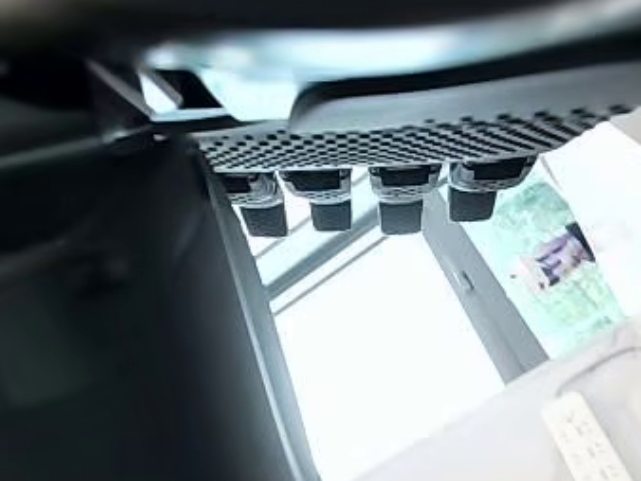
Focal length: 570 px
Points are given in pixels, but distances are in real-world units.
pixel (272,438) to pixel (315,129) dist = 3.7 cm
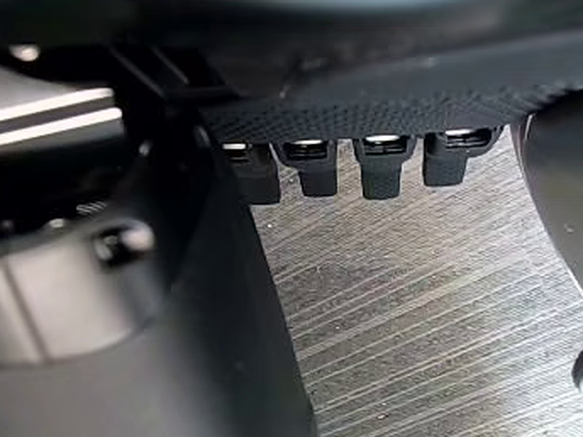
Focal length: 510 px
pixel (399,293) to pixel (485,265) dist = 10.2 cm
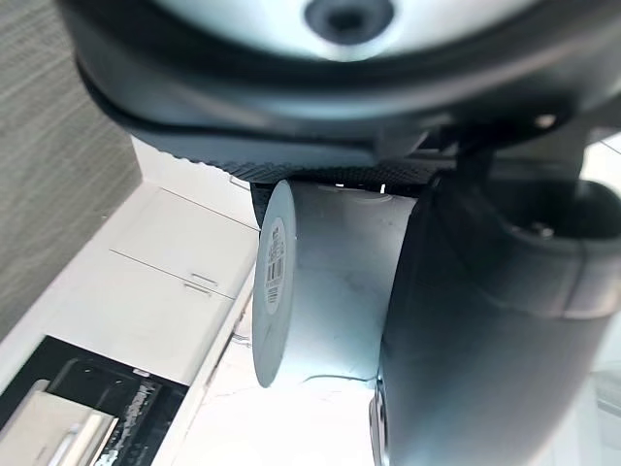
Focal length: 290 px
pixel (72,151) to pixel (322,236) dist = 157.6 cm
